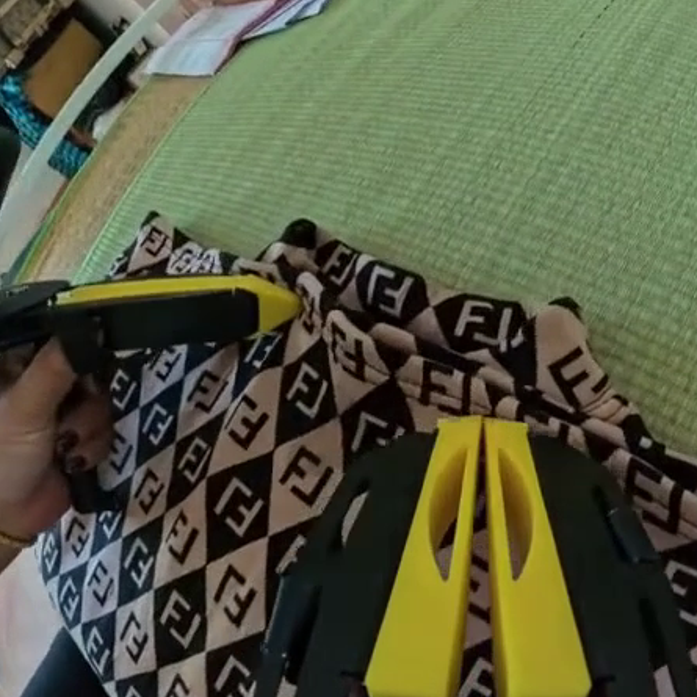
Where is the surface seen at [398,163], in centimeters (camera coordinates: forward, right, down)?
(32.3, 3.1, -13.9)

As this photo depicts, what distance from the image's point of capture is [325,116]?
1.317 ft

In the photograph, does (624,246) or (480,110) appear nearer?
(624,246)

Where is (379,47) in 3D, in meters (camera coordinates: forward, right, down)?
(0.414, 0.012, -0.312)

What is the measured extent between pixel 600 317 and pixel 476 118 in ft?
0.620

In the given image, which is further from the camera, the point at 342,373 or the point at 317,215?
the point at 317,215

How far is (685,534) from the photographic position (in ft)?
0.421

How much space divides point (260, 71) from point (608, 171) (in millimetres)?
482

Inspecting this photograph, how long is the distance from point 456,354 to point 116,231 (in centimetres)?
54.0

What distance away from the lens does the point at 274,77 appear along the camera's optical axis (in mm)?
503

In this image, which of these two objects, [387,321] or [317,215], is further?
[317,215]

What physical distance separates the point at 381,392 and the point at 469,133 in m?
0.205

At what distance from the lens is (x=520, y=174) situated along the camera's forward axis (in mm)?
263

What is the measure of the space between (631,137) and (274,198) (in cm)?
28.2

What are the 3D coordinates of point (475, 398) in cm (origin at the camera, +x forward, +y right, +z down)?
(19.6, 5.8, 2.2)

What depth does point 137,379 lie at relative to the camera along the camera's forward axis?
355 millimetres

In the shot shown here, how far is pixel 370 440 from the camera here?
0.220 meters

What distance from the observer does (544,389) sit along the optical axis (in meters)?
0.182

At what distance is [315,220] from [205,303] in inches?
4.87

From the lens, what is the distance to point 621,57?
10.27 inches

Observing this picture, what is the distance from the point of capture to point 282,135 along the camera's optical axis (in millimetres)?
426
